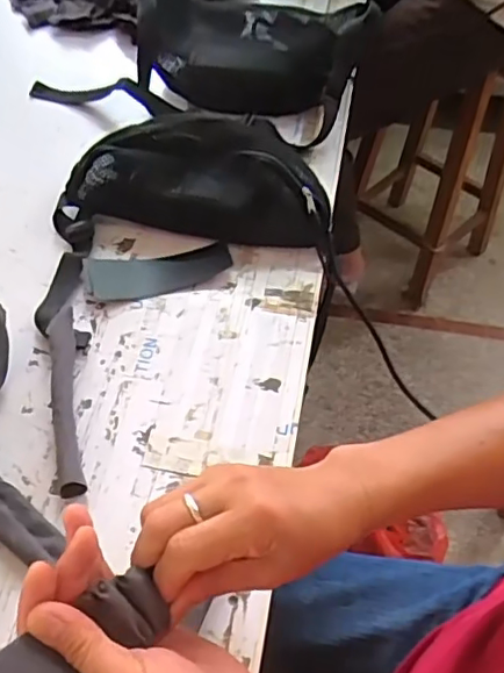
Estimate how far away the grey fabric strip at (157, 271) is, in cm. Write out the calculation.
Endpoints: (82, 280), (232, 264)
Actual span: about 15.8 cm
Apparent span = sqrt((232 - 82)^2 + (280 - 264)^2) = 151 px
Focal length: about 650 px
Distance = focal length * actual span / apparent span = 650 * 15.8 / 151 = 68.0 cm
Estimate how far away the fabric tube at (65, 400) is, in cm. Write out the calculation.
Endpoints: (59, 311), (72, 498)
Actual span: about 16.6 cm
Apparent span = sqrt((72 - 59)^2 + (498 - 311)^2) = 187 px
Distance = focal length * actual span / apparent span = 650 * 16.6 / 187 = 57.7 cm
